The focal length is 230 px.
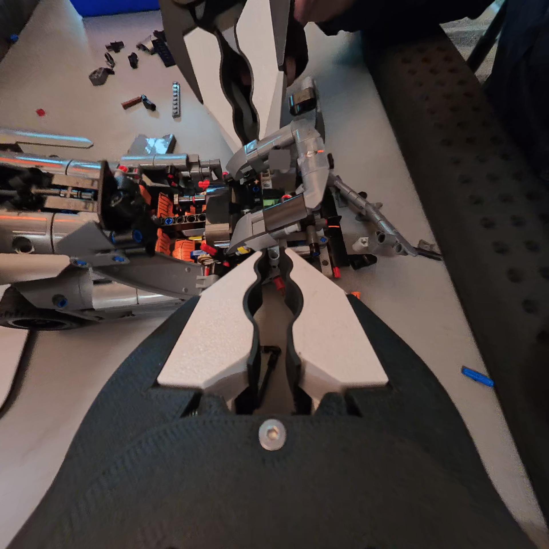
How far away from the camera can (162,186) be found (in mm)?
169

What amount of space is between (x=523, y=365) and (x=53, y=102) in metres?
0.523

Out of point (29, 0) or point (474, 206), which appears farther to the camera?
point (29, 0)

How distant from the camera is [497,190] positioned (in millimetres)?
185

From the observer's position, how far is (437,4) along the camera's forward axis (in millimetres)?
251

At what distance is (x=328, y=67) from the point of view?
0.293m

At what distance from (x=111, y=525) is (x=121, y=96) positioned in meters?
0.395

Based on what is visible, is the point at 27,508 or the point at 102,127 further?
the point at 102,127

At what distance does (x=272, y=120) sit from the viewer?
167 mm

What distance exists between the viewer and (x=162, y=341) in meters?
0.075

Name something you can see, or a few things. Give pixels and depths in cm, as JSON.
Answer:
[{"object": "lego car", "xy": [184, 214], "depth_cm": 17.2}, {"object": "counter", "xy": [386, 312], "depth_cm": 17.2}]

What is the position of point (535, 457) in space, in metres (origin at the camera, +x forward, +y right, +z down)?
(0.129, 0.147, 0.103)

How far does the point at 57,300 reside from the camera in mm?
133

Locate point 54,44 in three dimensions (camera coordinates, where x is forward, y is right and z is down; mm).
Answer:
(338, -323, -338)

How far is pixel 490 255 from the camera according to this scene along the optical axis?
0.540 ft

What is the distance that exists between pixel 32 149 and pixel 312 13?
11.62 inches

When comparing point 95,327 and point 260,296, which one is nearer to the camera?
point 260,296

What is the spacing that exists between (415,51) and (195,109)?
10.30 inches
